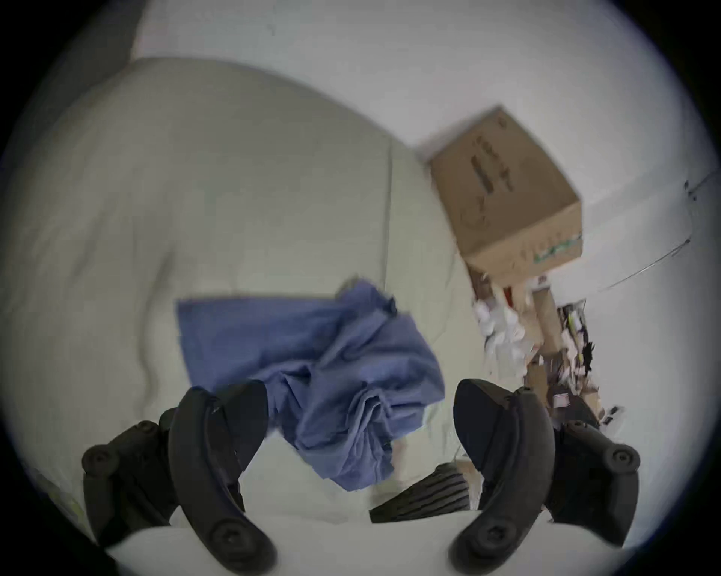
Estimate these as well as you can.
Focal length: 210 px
**What is the distance between the camera and the surface at x=387, y=183?**
approximately 58 centimetres

**What distance separates the surface at x=536, y=285 from the camera?**
approximately 130 centimetres

**Work out which of the surface at x=462, y=252 and the surface at x=349, y=129 is closer to the camera.**
the surface at x=349, y=129

**nearer the camera? the surface at x=317, y=170 or the surface at x=410, y=191**
the surface at x=317, y=170

**How far back from the lens is the surface at x=389, y=144?**
approximately 73 centimetres

**Measure the surface at x=410, y=191 to the surface at x=349, y=129, straight line.**
approximately 30 centimetres

**What's the 3D distance the surface at x=317, y=170 to the surface at x=536, y=285?**
approximately 173 centimetres

